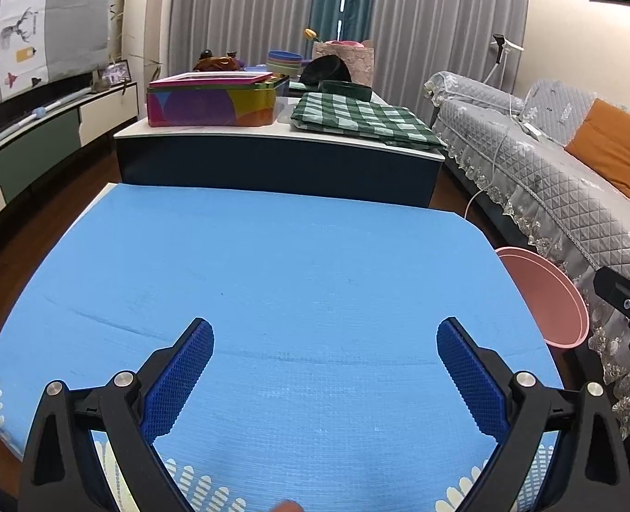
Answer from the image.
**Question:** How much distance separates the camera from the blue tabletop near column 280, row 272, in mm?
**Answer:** approximately 327 millimeters

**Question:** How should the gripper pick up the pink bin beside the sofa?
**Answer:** Grip it gently by the rim and lift it straight up so it doesn't tip.

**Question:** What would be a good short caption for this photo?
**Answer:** Open robot gripper over a blue surface in a living room

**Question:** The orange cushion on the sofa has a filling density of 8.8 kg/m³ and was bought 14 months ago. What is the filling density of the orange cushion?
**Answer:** 8.8 kg/m³

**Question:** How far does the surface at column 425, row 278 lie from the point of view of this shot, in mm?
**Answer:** approximately 339 millimeters

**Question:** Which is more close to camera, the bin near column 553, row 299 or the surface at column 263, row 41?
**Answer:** the bin near column 553, row 299

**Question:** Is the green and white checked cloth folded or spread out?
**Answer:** The checked cloth is folded and lying flat.

